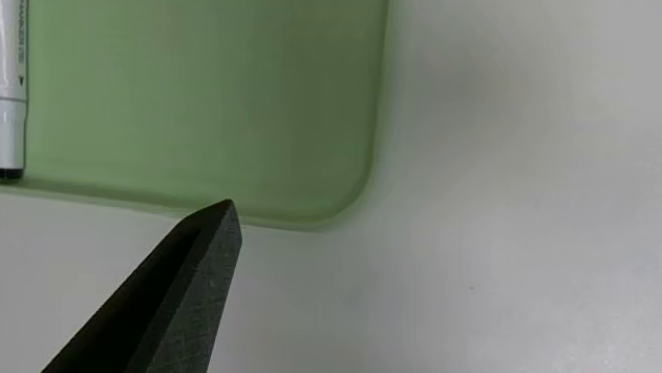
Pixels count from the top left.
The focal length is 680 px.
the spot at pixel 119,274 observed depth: 14 inches
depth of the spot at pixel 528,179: 12 inches
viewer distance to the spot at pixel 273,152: 13 inches
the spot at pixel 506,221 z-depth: 12 inches
